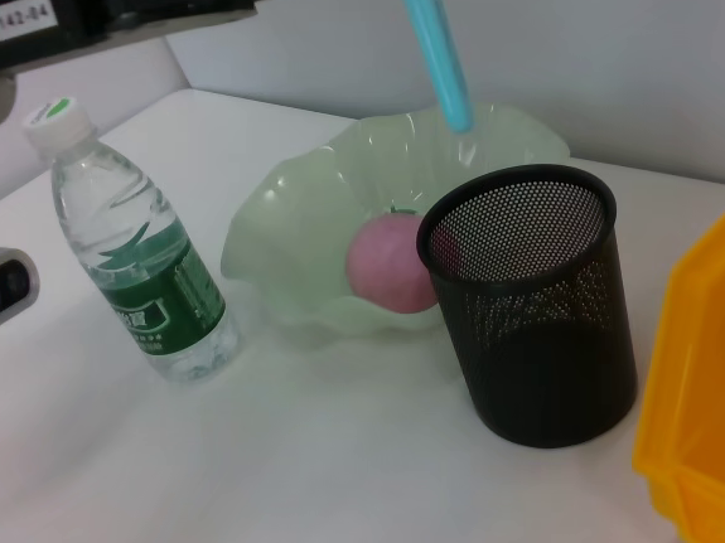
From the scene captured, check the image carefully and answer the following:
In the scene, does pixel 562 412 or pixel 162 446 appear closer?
pixel 562 412

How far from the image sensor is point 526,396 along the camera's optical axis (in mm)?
334

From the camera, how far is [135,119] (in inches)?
34.84

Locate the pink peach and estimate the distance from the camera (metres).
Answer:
[390,265], 0.418 metres

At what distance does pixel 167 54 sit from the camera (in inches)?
35.21

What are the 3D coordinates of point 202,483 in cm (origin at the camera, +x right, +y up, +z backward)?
(-8.5, -11.2, -40.4)

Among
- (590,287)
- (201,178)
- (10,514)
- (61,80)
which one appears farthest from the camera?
(61,80)

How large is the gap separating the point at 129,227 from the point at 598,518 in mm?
273

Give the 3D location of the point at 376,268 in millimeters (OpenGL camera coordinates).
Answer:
(8, 1, -422)

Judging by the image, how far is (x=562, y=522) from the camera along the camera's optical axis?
32.1cm

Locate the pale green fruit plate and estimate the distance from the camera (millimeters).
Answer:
(274,221), 515 millimeters

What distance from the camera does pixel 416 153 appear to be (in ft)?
1.77

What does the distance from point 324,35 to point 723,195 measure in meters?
0.37

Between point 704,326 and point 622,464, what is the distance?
0.11m

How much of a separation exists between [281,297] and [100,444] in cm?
13.9

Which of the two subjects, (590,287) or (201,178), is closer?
(590,287)

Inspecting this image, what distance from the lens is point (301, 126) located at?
72.3 centimetres

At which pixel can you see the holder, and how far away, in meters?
[533,309], 0.302 meters

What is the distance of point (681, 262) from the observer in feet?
0.81

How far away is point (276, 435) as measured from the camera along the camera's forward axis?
414 mm
